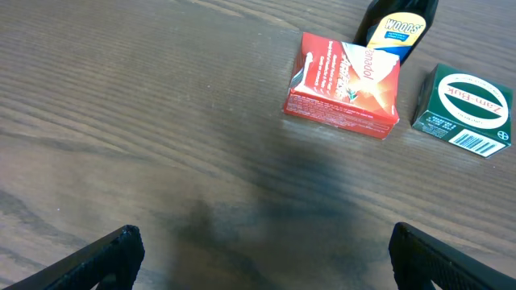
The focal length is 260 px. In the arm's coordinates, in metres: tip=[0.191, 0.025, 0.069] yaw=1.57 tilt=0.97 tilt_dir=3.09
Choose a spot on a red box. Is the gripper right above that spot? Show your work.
Red box: at (343, 88)
Where the gripper would land: (247, 261)
Offset right in the picture ≈ 0.068 m
Offset up in the picture ≈ 0.119 m
Picture right, in the arm's axes = (cos(yaw), sin(yaw)) = (cos(1.57), sin(1.57)) = (0.001, 1.000)
Picture up, in the arm's axes = (-sin(yaw), cos(yaw)) = (-1.000, 0.001)
Move = offset right × picture right + offset up × picture up = 0.068 × (0.001, 1.000) + 0.119 × (-1.000, 0.001) = (-0.119, 0.068) m
New position = tip + move = (0.191, 0.025) + (-0.119, 0.068) = (0.072, 0.093) m
Length of the move = √((-0.119)² + 0.068²) = 0.137 m
Lined up (within 0.02 m)? 0.137 ≥ 0.02, so no
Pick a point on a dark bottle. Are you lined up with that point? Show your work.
Dark bottle: at (398, 19)
Where the gripper would land: (247, 261)
Offset right in the picture ≈ 0.110 m
Offset up in the picture ≈ 0.168 m
Picture right, in the arm's axes = (cos(yaw), sin(yaw)) = (cos(1.57), sin(1.57)) = (0.001, 1.000)
Picture up, in the arm's axes = (-sin(yaw), cos(yaw)) = (-1.000, 0.001)
Move = offset right × picture right + offset up × picture up = 0.110 × (0.001, 1.000) + 0.168 × (-1.000, 0.001) = (-0.168, 0.110) m
New position = tip + move = (0.191, 0.025) + (-0.168, 0.110) = (0.023, 0.135) m
Length of the move = √((-0.168)² + 0.110²) = 0.201 m
Lined up (within 0.02 m)? 0.201 ≥ 0.02, so no
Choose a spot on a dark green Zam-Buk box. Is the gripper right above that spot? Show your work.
Dark green Zam-Buk box: at (463, 113)
Where the gripper would land: (247, 261)
Offset right in the picture ≈ 0.166 m
Offset up in the picture ≈ 0.107 m
Picture right, in the arm's axes = (cos(yaw), sin(yaw)) = (cos(1.57), sin(1.57)) = (0.001, 1.000)
Picture up, in the arm's axes = (-sin(yaw), cos(yaw)) = (-1.000, 0.001)
Move = offset right × picture right + offset up × picture up = 0.166 × (0.001, 1.000) + 0.107 × (-1.000, 0.001) = (-0.107, 0.166) m
New position = tip + move = (0.191, 0.025) + (-0.107, 0.166) = (0.084, 0.191) m
Length of the move = √((-0.107)² + 0.166²) = 0.197 m
Lined up (within 0.02 m)? 0.197 ≥ 0.02, so no
